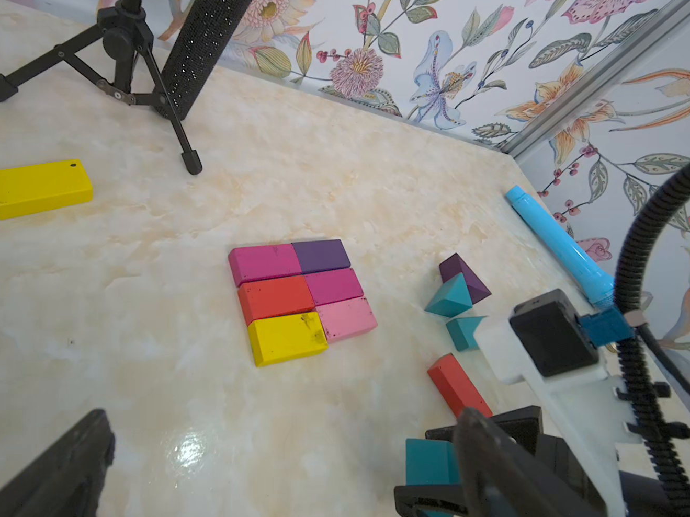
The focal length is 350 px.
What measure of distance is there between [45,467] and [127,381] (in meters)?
0.16

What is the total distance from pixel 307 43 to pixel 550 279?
0.50m

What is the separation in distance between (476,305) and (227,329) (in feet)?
1.05

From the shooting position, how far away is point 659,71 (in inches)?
27.45

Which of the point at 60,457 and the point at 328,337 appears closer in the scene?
the point at 60,457

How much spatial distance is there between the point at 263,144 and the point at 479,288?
0.951ft

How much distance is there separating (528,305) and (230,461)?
0.633 ft

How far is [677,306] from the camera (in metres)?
0.69

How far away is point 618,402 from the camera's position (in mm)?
177

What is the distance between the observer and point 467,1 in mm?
522

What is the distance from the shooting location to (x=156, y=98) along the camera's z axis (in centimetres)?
27.5

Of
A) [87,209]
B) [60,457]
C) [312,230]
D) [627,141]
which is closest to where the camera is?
[60,457]

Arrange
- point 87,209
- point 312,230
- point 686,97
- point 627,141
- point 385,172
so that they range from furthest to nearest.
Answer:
point 627,141 → point 686,97 → point 385,172 → point 312,230 → point 87,209

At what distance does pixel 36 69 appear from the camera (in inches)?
9.21

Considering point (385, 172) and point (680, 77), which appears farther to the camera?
point (680, 77)

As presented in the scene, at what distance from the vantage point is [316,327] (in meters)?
0.29

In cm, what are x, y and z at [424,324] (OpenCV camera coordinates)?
(7.9, 6.3, 39.6)

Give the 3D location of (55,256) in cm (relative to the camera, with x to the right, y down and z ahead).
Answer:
(-19.9, -0.1, 21.3)

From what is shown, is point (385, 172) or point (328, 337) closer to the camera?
point (328, 337)

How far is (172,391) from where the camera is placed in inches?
8.75

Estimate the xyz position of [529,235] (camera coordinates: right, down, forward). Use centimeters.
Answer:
(30.4, -4.0, 66.1)

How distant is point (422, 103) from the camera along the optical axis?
0.67m

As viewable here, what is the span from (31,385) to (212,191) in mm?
196
